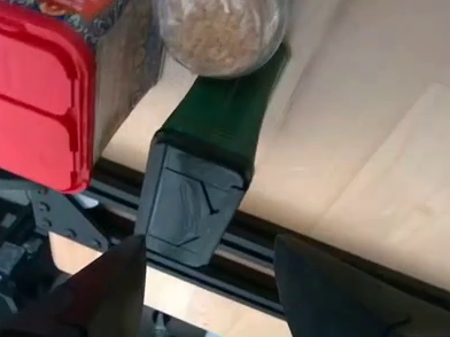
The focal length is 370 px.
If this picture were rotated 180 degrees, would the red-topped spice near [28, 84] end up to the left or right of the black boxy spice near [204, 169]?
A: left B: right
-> B: right
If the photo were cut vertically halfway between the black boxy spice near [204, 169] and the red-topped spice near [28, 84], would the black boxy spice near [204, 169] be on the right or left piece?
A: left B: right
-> B: right
